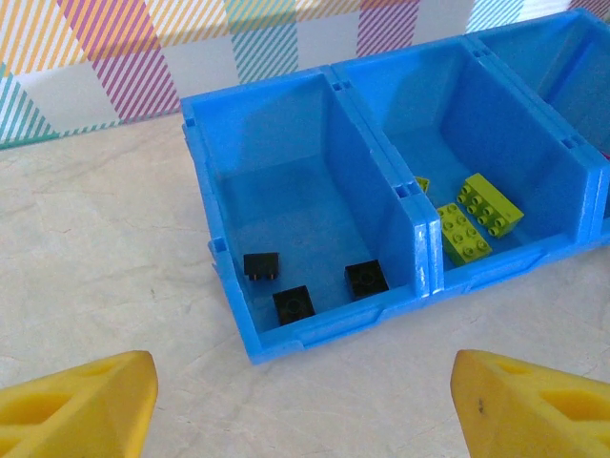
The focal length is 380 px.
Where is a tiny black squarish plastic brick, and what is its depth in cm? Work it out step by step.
Position in the image: (293, 302)
Edges: (276, 310), (310, 299)
Span in the image = sqrt((310 - 276)**2 + (310 - 299)**2) = 36 px
Real span ~ 3.1 cm
Depth = focal length * real span / span in the image = 380 * 3.1 / 36 = 32.7 cm
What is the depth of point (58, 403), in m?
0.070
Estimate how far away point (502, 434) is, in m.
0.072
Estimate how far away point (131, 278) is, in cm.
37.8
